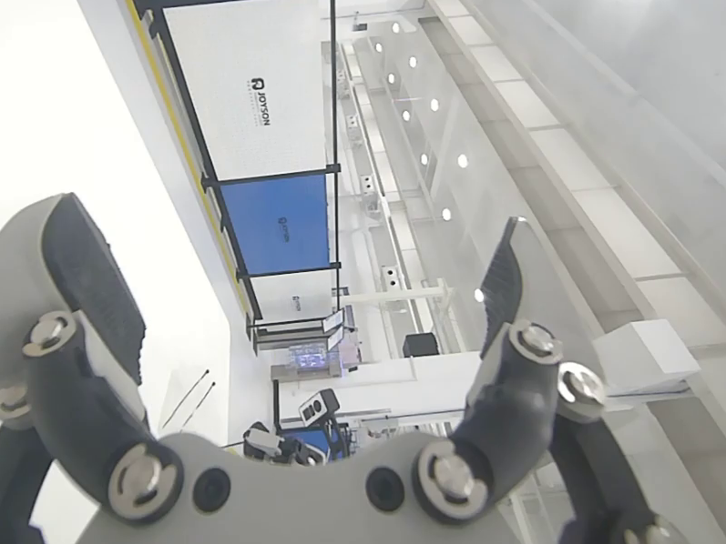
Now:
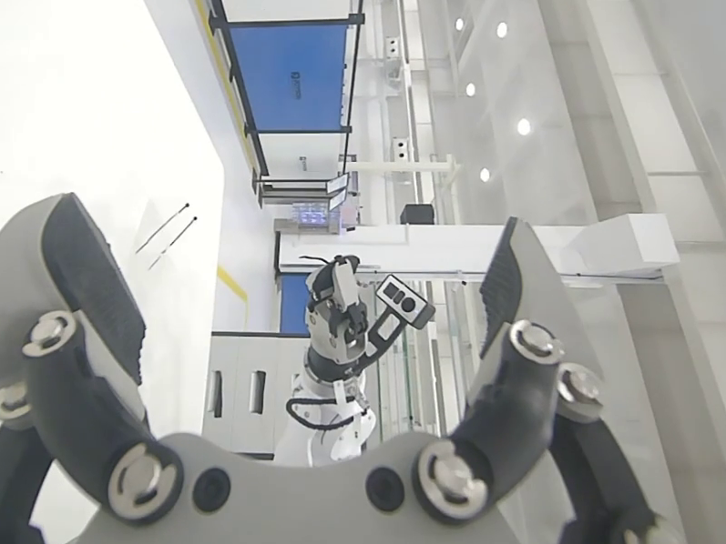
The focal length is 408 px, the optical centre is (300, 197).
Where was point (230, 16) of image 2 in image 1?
[221, 176]
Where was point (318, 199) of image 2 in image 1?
[315, 339]
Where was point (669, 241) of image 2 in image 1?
[682, 347]
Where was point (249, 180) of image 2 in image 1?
[243, 326]
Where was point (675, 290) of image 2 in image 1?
[708, 402]
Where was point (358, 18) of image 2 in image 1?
[335, 168]
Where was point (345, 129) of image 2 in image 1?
[335, 265]
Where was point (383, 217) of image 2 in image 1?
[385, 352]
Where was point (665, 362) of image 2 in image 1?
[716, 485]
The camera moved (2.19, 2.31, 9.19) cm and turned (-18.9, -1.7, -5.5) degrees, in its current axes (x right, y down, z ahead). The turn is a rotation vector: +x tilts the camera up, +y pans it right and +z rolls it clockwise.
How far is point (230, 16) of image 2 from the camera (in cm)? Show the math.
Match in image 1: (221, 176)
Lens distortion: small
Corrected for the turn = (221, 176) rotated by (18.9, 1.7, 5.5) degrees = (237, 26)
Shift in y = 26 - 16 = 10 px
Pixels from centre = 26 - 197 = -171 px
Depth = (focal length × move down - pixels from centre × move ahead) / shift = (408 × 2.31 - (-171) × 9.19) / 10 = (942.48 - (-1571.49)) / 10 = 2513.97 / 10 = 251.4 cm
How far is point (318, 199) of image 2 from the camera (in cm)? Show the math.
Match in image 1: (315, 339)
Lens distortion: small
Corrected for the turn = (315, 339) rotated by (18.9, 1.7, 5.5) degrees = (319, 201)
Shift in y = 201 - 199 = 2 px, too small to triangulate
Depth ≈ 365.4 cm
